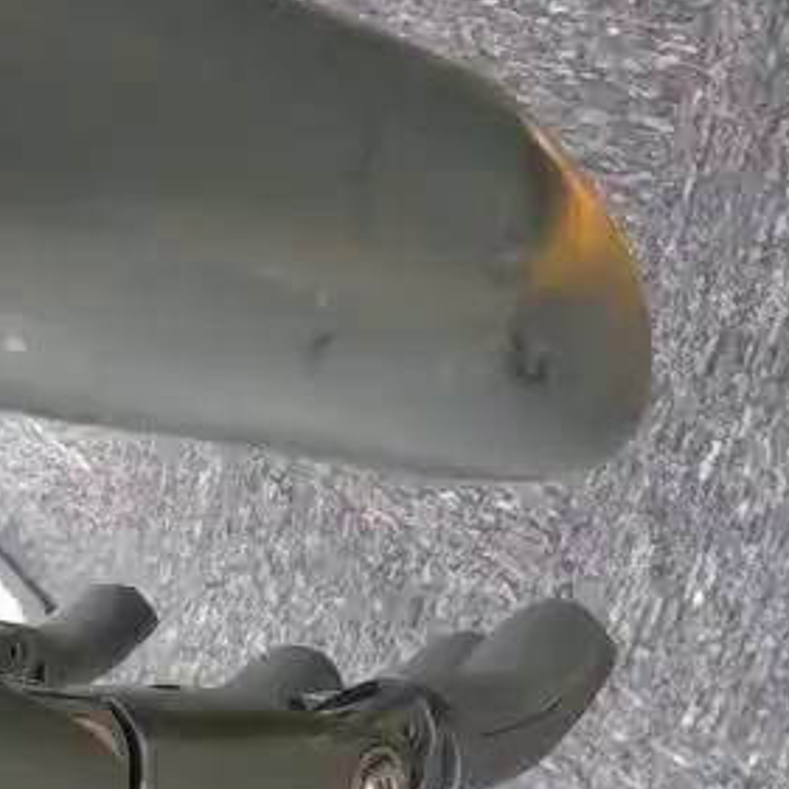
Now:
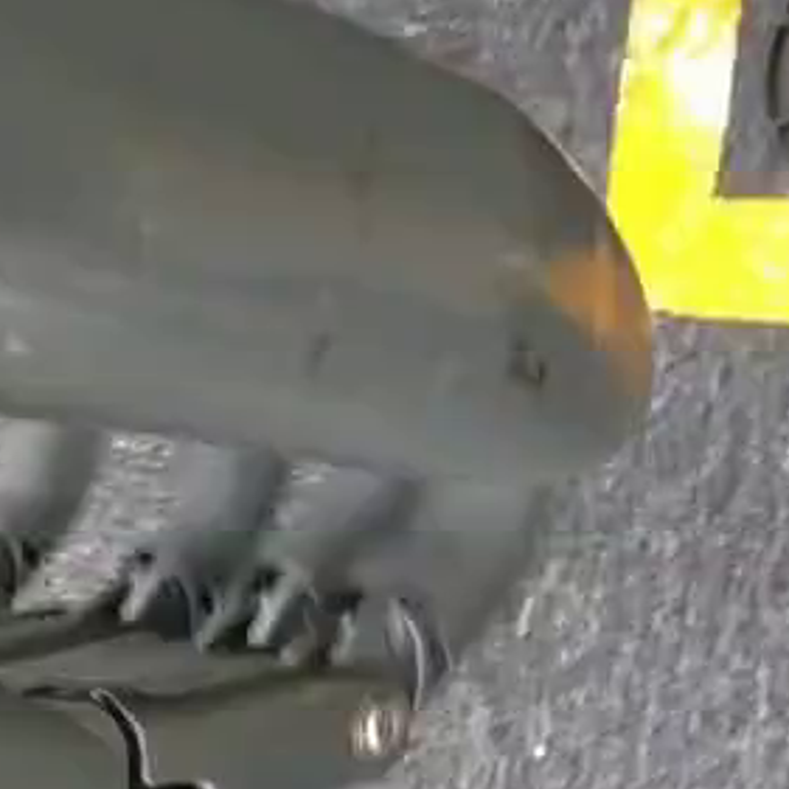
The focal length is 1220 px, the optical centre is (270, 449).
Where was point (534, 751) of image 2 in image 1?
[696, 595]
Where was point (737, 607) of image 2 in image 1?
out of view
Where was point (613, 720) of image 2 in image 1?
[784, 581]
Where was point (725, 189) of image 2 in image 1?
out of view
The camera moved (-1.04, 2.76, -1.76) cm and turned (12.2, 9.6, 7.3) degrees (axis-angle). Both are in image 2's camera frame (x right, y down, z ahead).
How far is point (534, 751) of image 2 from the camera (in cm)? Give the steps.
Same point in image 1: (696, 595)
Lens distortion: small
Corrected for the turn = (696, 595) rotated by (-12.2, -9.6, -7.3) degrees = (522, 813)
Disparity in y = 813 - 751 = 62 px
Pixels from centre = 813 - 449 = 364 px
Depth = (focal length * move down - pixels from centre * move ahead) / disparity = (1220 * 2.76 - 364 * (-1.76)) / 62 = (3367.2 - (-640.64)) / 62 = 4007.84 / 62 = 64.6 cm
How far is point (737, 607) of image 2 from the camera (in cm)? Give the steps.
Same point in image 1: out of view, so can't triangulate
Depth by eye ≈ 56.8 cm
